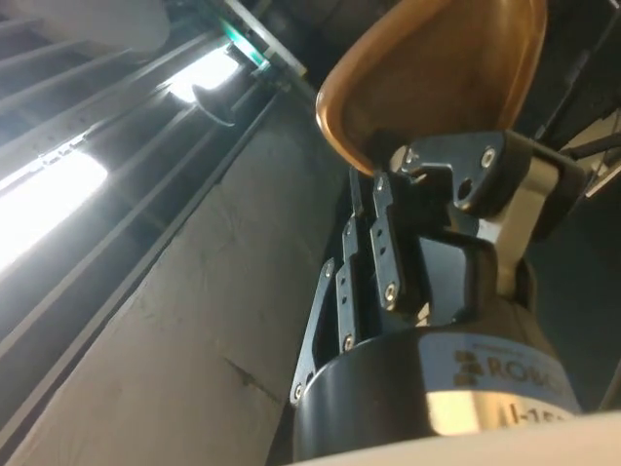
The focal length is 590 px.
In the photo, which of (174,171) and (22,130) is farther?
(174,171)

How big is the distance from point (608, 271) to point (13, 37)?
2765 mm

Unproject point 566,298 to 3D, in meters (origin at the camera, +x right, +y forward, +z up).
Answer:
(0.754, 1.751, -0.194)

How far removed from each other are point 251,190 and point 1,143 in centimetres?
137.3

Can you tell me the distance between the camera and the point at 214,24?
4410 mm

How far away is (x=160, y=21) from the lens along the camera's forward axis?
3768 millimetres

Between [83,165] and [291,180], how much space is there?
1.583m

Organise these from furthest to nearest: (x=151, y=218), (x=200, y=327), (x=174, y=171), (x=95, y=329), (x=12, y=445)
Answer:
(x=174, y=171), (x=151, y=218), (x=200, y=327), (x=95, y=329), (x=12, y=445)

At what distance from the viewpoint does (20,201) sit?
213.8cm

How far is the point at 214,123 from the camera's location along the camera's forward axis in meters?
3.667

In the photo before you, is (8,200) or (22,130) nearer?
(8,200)

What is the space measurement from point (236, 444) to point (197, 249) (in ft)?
3.054

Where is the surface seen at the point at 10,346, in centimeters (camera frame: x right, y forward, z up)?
(-92.7, 184.6, -35.1)

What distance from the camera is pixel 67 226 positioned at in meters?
2.340

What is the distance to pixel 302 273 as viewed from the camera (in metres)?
3.232

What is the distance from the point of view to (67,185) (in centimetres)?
235.6

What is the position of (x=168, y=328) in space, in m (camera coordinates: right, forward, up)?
(-0.552, 2.301, -0.369)

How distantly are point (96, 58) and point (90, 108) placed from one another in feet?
2.230

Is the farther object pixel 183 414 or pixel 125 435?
pixel 183 414

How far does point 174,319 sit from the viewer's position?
2.356 meters

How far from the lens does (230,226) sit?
3.040 meters

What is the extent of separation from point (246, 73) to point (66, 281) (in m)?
2.708

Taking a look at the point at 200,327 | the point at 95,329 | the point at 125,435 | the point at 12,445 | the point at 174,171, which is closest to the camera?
the point at 12,445
